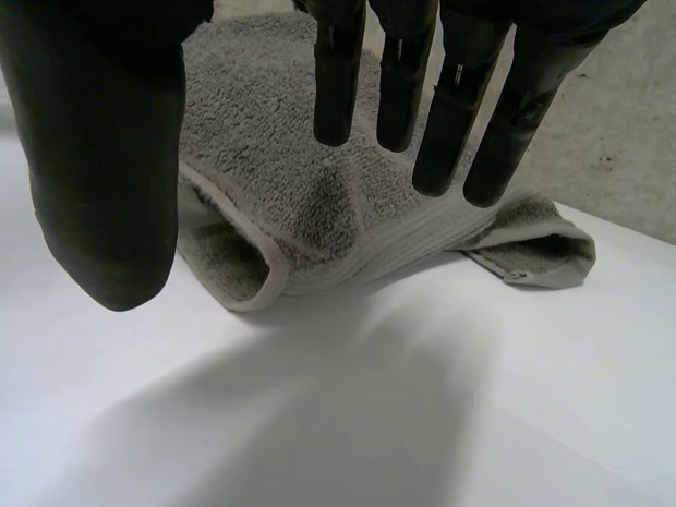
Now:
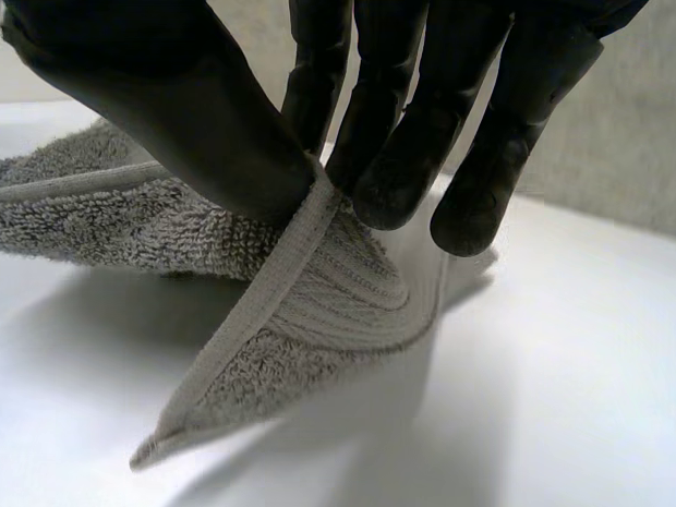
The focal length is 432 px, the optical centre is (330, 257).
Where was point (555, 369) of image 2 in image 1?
out of view
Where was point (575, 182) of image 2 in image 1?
[656, 206]
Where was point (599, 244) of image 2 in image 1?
out of view
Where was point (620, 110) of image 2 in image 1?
out of view
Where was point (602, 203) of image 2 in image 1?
out of view
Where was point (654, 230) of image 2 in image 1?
out of view
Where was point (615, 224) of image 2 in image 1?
out of view
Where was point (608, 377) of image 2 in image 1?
out of view
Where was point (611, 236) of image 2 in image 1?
out of view
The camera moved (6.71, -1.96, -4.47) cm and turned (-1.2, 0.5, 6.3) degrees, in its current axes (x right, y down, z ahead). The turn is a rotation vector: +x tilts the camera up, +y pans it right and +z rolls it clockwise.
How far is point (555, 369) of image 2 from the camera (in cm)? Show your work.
Match in image 1: out of view, so can't triangulate
Depth ~ 26.0 cm
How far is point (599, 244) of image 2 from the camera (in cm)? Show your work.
Match in image 1: out of view, so can't triangulate
Depth ~ 48.5 cm
